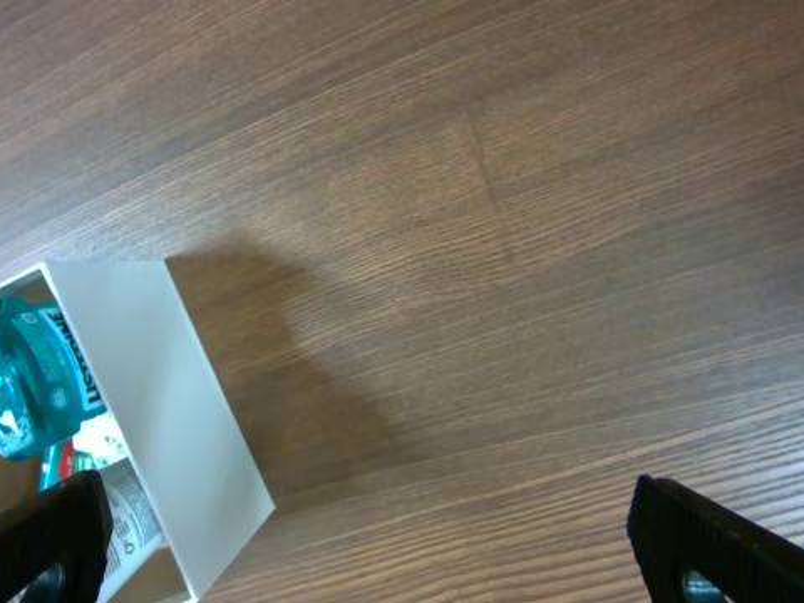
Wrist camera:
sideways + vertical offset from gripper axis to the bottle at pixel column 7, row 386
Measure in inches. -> The gripper should go 6.5 in to the left and 2.4 in down.
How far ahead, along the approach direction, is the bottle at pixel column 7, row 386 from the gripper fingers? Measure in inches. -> 4.9 in along the approach axis.
